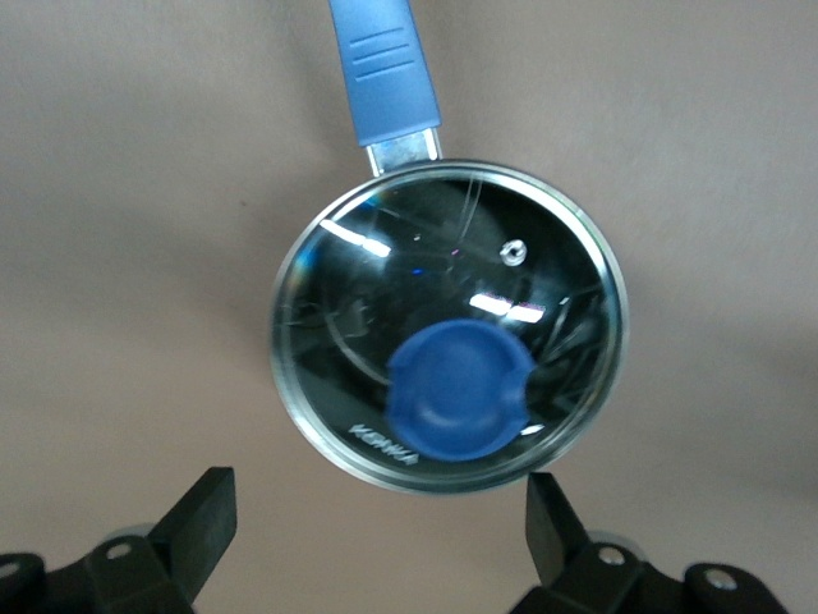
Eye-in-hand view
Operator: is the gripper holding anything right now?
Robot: no, the gripper's jaws are open and don't appear to be holding anything.
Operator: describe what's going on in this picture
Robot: a pan with a clear glass lid and a blue handle sits on a plain beige-grey surface, seen from above. the lid has a round blue knob and some bright light reflections on it. two black gripper fingers reach in from the bottom corners.
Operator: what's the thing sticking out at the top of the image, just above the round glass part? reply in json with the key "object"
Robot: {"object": "blue pan handle"}
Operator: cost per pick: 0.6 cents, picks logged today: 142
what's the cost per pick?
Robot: the cost per pick is 0.6 cents.
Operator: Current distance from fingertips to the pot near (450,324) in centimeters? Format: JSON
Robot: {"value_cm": 7.1}
